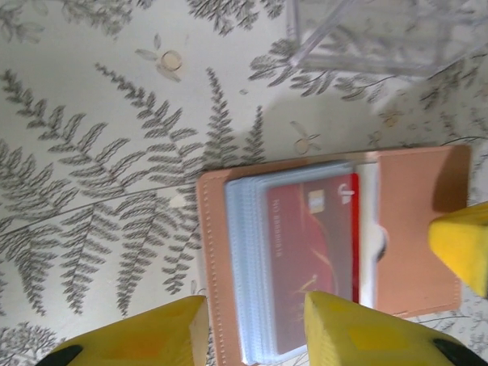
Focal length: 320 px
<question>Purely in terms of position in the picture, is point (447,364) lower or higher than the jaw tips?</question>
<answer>lower</answer>
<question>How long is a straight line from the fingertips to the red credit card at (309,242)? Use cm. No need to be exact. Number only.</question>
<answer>6</answer>
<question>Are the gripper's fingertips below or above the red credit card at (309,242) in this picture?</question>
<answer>below</answer>
